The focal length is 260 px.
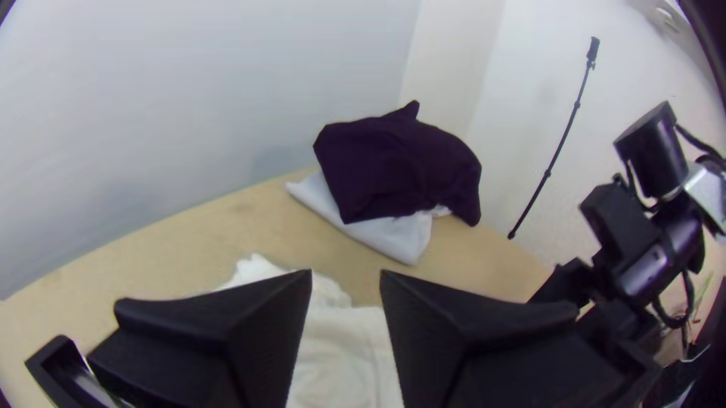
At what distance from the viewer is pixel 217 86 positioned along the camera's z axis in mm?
367

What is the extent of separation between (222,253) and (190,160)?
0.229 m

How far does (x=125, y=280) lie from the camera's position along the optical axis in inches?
8.15

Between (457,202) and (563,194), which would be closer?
(457,202)

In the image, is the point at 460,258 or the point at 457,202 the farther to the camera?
the point at 457,202

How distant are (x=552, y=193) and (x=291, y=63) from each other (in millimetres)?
1553

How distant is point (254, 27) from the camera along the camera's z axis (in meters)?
0.348

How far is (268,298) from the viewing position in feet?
0.211

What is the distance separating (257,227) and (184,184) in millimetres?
213

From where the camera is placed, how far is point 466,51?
955 millimetres

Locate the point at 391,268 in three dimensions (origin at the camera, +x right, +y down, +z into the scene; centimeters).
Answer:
(5.6, 7.2, 30.6)

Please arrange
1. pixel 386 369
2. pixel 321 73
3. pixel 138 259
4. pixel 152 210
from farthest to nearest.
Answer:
pixel 321 73
pixel 152 210
pixel 138 259
pixel 386 369

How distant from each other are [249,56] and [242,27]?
57 millimetres

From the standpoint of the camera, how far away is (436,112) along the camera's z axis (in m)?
1.041

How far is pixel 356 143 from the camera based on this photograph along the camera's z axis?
0.314 meters

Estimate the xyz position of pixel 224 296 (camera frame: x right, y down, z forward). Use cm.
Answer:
(-3.4, 2.5, 6.6)

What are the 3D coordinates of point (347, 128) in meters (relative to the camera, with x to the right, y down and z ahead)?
(0.004, -0.105, 0.327)

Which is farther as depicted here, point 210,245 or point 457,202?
point 457,202

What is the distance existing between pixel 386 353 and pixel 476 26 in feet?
4.409

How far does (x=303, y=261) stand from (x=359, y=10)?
0.558m

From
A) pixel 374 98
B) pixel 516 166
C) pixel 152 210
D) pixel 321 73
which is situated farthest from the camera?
pixel 516 166

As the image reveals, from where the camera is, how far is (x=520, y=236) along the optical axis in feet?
4.664

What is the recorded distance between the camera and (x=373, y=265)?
0.306m
